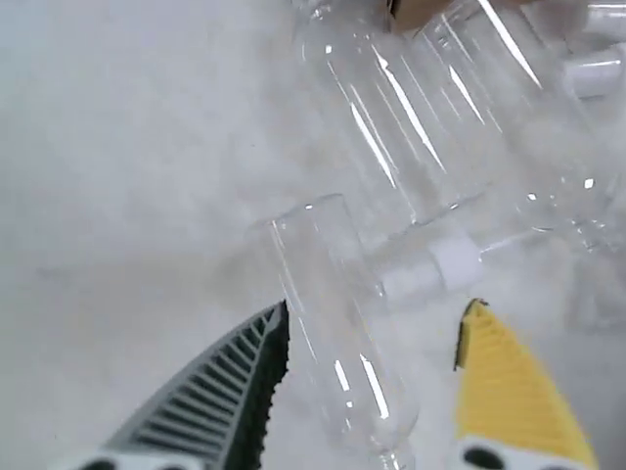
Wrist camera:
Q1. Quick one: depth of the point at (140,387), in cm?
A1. 19.0 cm

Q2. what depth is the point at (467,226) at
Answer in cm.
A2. 19.0 cm

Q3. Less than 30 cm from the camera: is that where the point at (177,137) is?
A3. yes

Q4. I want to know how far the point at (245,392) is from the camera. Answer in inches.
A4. 3.7 in

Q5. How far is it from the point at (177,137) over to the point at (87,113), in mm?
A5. 41 mm

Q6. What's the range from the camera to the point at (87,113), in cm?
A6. 19.3 cm

